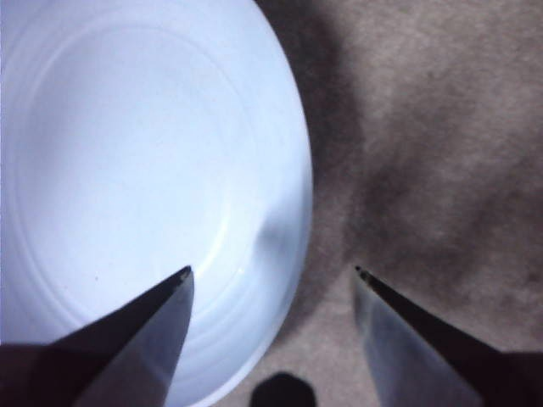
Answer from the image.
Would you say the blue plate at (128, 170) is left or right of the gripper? Left
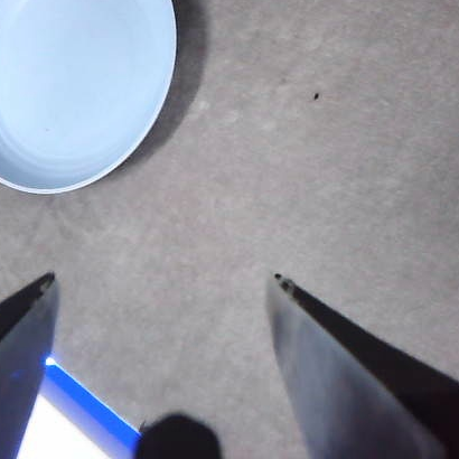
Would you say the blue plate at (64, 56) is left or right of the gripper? Left
